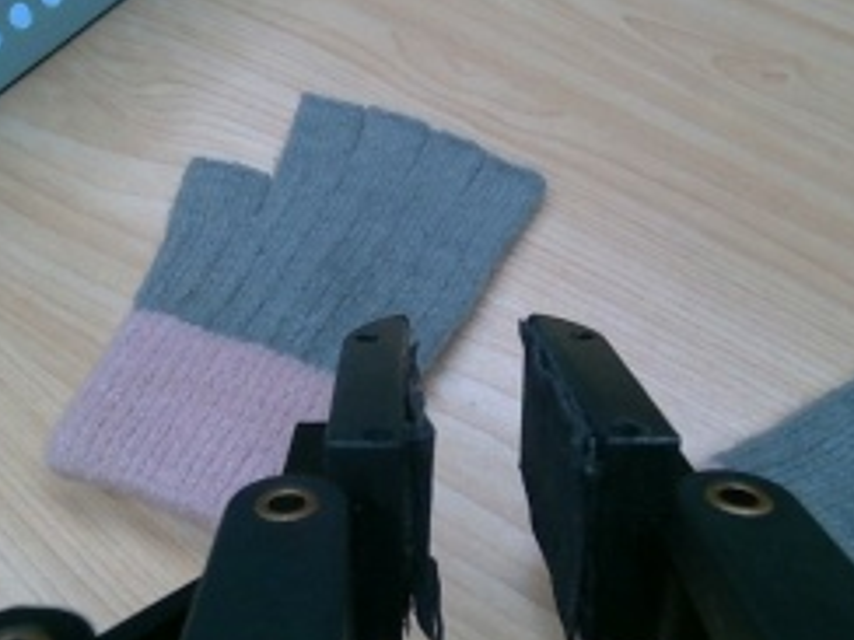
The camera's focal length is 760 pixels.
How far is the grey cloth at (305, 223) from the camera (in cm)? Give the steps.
True size ≈ 10.7 cm
Edges: (185, 181), (486, 286)
Apparent size = √((486 - 185)² + (286 - 181)²) = 319 px
Depth = focal length × true size / apparent size = 760 × 10.7 / 319 = 25.5 cm
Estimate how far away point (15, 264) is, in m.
0.25
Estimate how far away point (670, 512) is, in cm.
7.1
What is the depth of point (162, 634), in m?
0.07
